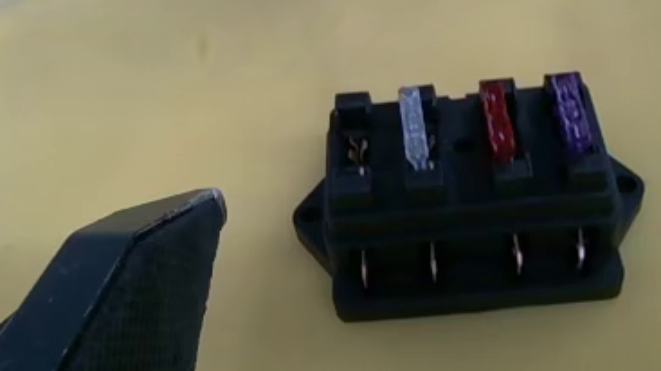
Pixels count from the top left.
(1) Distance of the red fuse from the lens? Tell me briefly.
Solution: Roughly 14.1 cm.
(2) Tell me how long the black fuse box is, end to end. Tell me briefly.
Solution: I'd put the black fuse box at 7.8 cm.
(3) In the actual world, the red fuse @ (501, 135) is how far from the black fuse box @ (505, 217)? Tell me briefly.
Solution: 1.7 cm or so.
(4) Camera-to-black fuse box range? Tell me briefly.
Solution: I'd estimate 14.4 cm.
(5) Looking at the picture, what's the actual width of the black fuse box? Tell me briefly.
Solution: Around 4.6 cm, I'd say.
